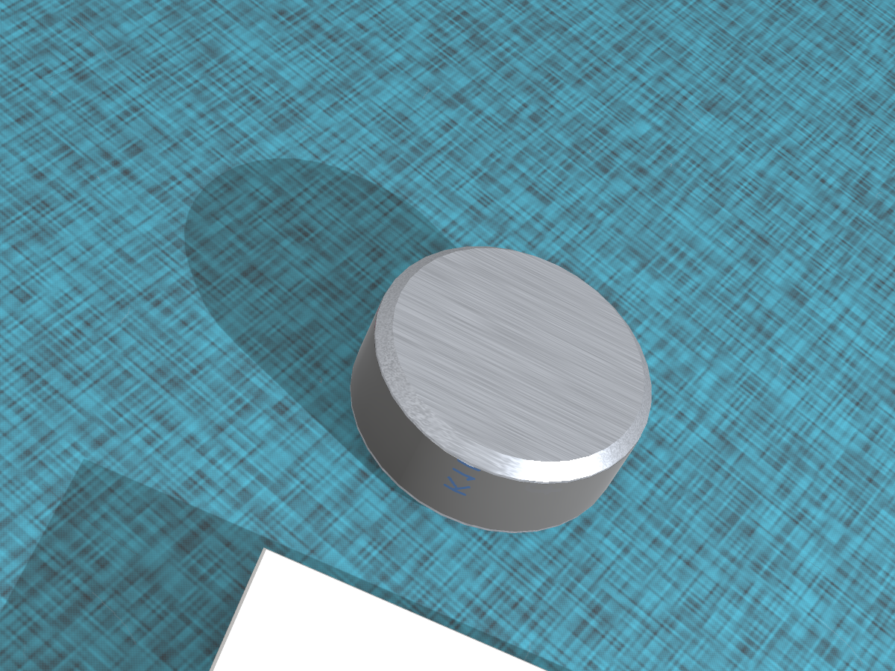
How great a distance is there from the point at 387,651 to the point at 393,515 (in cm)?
6.8

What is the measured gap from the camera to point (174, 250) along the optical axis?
1.962 ft

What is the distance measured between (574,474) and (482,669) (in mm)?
70

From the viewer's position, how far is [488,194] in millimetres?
655

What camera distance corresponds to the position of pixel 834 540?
608mm

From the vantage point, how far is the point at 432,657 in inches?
19.84

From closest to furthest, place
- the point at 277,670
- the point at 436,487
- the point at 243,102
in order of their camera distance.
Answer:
the point at 277,670
the point at 436,487
the point at 243,102

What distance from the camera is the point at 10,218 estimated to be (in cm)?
58.6

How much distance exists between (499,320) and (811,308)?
0.14 meters

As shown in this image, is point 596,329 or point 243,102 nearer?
point 596,329

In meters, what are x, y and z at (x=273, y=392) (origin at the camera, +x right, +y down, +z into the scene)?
(-0.051, 0.017, 0.576)

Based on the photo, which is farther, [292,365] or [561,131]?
[561,131]

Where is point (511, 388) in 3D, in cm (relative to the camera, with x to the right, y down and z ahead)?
(1.8, 1.5, 55.9)

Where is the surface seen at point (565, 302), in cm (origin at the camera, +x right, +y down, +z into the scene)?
(3.5, -1.0, 58.6)

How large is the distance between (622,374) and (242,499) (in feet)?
0.38

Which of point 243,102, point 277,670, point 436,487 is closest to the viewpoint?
point 277,670

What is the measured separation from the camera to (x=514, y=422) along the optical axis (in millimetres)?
551

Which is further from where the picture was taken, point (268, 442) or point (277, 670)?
point (268, 442)

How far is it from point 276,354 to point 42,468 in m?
0.08

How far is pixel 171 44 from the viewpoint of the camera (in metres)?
0.65

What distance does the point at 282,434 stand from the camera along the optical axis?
1.864 ft

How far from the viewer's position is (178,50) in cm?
65.1

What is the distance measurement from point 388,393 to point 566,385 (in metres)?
0.05
